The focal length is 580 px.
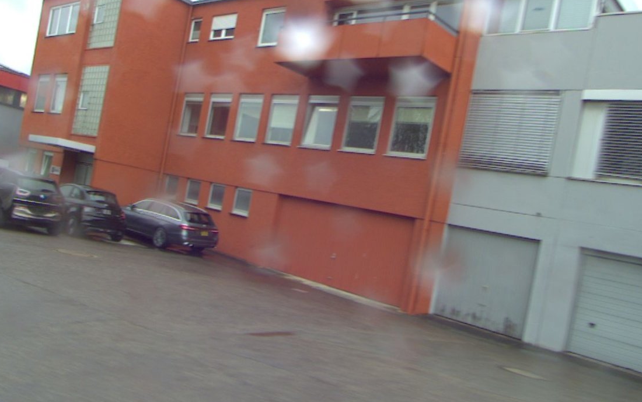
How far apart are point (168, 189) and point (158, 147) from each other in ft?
5.61

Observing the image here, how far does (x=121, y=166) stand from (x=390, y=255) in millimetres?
11977

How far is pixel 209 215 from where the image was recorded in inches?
859

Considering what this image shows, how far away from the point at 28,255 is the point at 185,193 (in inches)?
501

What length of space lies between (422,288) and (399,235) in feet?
5.43

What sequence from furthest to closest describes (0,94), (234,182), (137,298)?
(0,94) > (234,182) > (137,298)

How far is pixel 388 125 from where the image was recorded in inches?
673

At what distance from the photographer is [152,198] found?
943 inches

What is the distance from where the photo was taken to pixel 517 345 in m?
14.2

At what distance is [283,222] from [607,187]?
9895mm

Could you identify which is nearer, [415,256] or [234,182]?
[415,256]

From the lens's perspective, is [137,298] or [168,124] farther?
[168,124]

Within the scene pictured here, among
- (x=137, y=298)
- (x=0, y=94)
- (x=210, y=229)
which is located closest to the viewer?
(x=137, y=298)

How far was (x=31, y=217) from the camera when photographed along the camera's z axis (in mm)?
14778

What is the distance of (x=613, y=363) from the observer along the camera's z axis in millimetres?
13427

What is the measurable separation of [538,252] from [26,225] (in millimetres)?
13286

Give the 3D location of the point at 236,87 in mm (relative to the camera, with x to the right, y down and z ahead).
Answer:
(-3239, -4104, 21811)

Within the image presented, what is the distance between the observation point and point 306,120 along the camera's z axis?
63.7 feet

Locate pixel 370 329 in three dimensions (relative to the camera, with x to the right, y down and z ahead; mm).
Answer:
(877, 2180, 10175)

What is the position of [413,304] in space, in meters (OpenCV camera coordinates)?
(2.49, 2.69, 15.67)

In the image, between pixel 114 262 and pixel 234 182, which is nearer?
pixel 114 262

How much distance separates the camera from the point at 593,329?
13775 mm

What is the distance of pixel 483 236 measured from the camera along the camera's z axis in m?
15.7
